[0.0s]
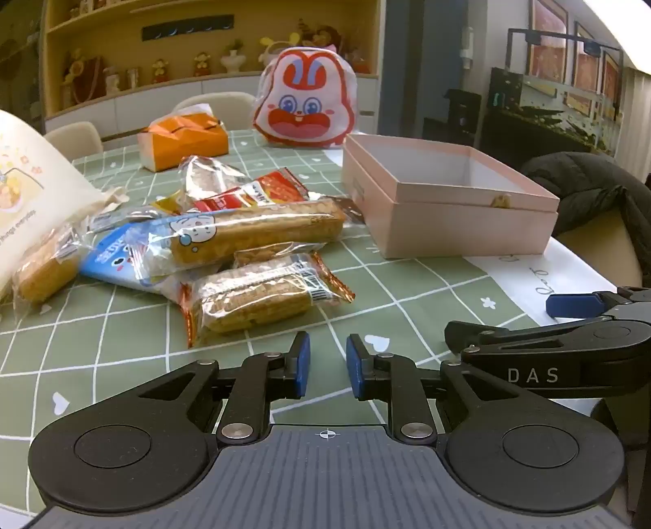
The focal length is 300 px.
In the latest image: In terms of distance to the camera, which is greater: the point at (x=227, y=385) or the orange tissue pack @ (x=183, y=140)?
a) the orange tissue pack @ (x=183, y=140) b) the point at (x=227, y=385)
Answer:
a
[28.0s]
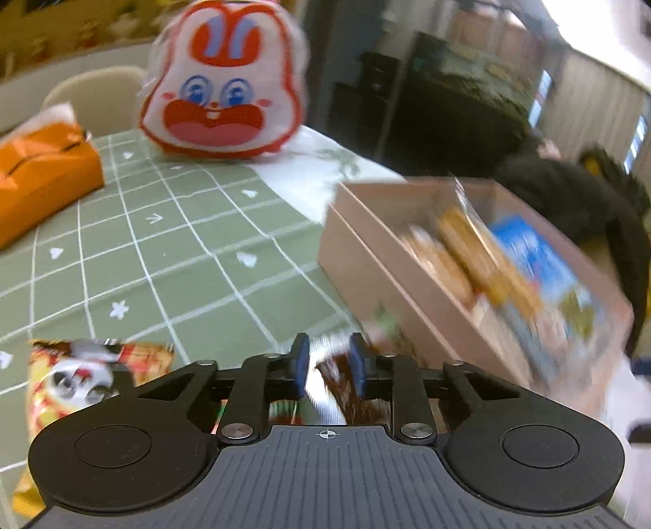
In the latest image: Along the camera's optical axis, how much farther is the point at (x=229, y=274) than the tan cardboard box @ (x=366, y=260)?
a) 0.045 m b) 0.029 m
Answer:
b
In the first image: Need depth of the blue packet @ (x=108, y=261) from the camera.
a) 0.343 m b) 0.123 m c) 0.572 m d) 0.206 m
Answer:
d
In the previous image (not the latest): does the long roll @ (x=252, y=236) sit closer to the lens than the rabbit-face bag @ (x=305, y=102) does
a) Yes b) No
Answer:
a
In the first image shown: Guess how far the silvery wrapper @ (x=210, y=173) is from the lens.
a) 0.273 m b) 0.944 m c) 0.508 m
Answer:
a
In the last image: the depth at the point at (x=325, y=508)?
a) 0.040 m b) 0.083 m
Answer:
a
